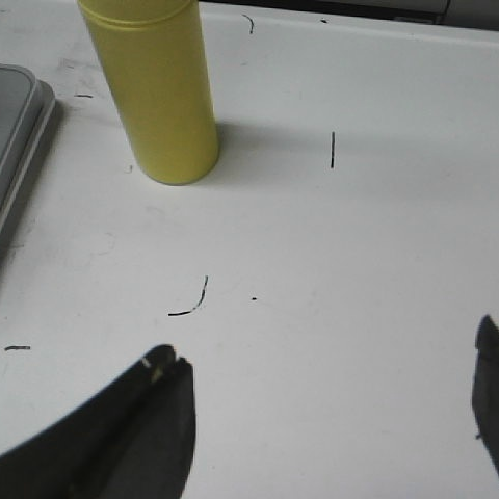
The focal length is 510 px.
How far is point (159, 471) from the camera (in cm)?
9.6
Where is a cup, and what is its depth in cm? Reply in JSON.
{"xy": [147, 41], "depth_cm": 27.4}
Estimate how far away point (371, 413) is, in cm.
32.0
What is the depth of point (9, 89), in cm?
37.5
